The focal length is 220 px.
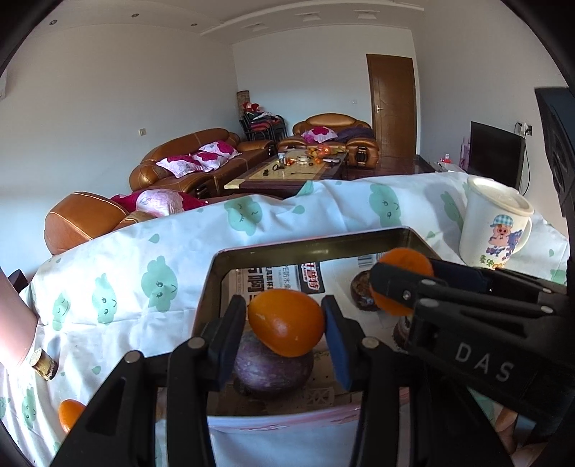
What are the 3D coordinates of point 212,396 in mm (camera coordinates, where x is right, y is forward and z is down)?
(-49, 126, 109)

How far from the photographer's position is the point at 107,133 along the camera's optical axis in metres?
1.604

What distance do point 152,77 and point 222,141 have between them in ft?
4.907

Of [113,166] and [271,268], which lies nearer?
[271,268]

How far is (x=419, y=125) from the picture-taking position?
10.169 feet

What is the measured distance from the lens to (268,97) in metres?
3.646

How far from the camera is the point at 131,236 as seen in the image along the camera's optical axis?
227 mm

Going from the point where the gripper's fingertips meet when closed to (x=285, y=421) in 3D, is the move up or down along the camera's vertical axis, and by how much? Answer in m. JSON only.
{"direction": "down", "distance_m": 0.052}

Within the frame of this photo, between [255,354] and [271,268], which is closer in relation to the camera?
[255,354]

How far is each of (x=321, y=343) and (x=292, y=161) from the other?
1.918 metres

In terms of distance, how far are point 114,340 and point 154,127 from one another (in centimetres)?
298.6

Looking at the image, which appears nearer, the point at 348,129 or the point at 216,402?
the point at 216,402

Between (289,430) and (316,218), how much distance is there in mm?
199

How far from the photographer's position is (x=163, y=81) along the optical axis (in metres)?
2.074

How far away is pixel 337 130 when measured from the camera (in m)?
3.252

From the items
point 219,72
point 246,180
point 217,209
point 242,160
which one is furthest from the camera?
point 219,72

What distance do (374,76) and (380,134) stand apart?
1180 mm

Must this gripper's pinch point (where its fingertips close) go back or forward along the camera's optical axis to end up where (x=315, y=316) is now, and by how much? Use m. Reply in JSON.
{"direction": "back", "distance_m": 0.029}

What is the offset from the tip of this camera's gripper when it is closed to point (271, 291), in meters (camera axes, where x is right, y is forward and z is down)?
(-0.004, -0.020, -0.012)

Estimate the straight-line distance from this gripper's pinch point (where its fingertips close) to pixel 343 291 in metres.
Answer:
0.092

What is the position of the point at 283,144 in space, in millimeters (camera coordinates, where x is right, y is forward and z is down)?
(33, 3215, -1594)

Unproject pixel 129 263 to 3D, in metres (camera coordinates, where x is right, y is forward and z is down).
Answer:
(-0.179, 0.214, 0.021)

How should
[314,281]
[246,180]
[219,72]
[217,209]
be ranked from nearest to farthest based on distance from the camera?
[314,281] < [217,209] < [246,180] < [219,72]

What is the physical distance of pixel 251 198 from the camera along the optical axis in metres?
0.269

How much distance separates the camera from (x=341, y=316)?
0.096m

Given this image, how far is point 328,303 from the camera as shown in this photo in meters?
0.106

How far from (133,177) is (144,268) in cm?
248.6
